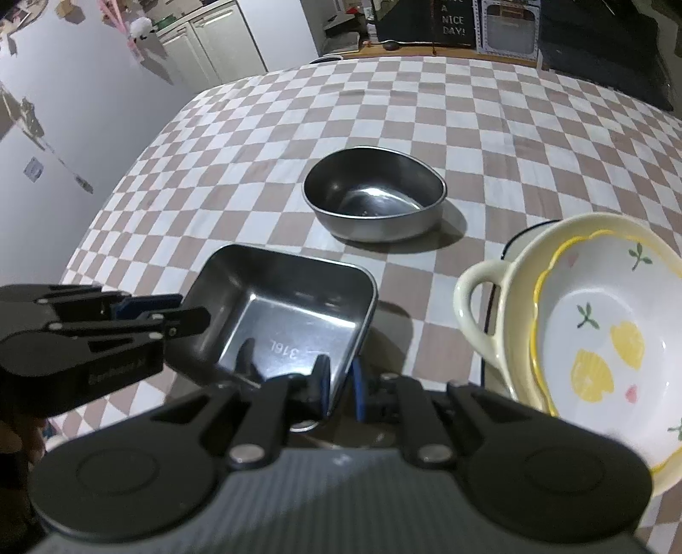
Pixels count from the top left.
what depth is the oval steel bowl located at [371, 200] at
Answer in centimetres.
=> 28.5
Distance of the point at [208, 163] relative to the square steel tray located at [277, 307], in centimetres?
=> 28.5
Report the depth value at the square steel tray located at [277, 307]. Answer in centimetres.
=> 24.2
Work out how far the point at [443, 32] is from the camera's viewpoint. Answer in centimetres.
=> 133.7
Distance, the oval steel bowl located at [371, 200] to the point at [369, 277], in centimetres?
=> 12.4
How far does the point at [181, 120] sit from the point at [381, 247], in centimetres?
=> 53.9
